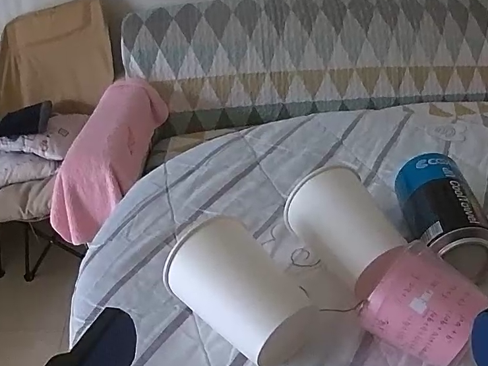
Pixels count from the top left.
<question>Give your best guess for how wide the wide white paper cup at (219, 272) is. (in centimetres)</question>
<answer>roughly 6 centimetres</answer>
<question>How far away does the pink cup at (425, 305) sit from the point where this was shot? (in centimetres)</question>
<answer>roughly 22 centimetres</answer>
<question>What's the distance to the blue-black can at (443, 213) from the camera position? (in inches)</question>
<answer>roughly 11 inches</answer>
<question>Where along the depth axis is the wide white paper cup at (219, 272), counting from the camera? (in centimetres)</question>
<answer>roughly 24 centimetres</answer>
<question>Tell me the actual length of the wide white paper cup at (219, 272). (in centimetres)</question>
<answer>roughly 10 centimetres</answer>
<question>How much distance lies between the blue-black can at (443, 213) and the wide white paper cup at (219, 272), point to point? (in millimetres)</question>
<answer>roughly 162 millimetres</answer>
